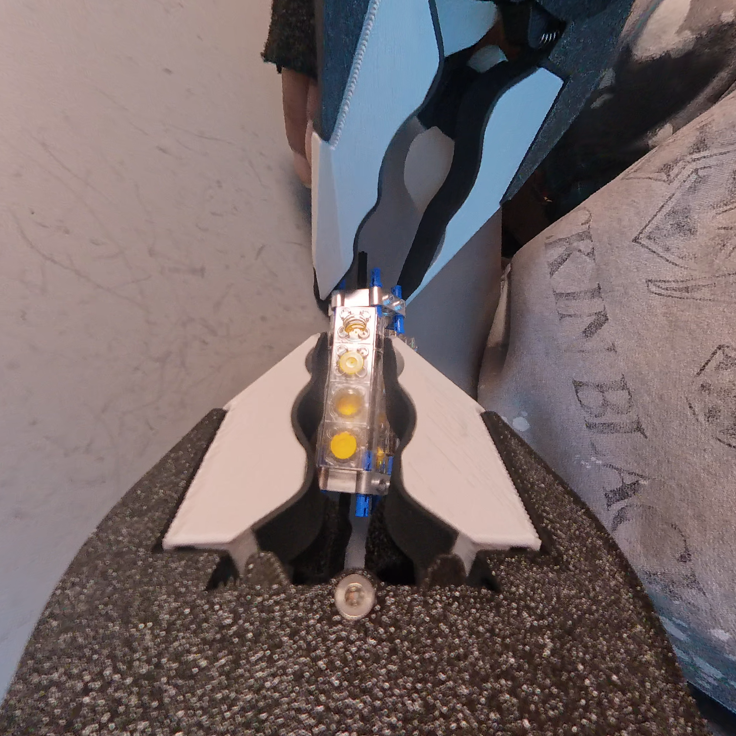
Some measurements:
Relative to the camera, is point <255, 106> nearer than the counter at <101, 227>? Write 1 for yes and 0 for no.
0

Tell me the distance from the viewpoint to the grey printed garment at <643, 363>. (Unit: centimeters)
approx. 18.5 cm

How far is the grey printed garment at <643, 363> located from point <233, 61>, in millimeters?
approx. 241 mm

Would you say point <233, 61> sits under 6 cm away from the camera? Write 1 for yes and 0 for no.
0

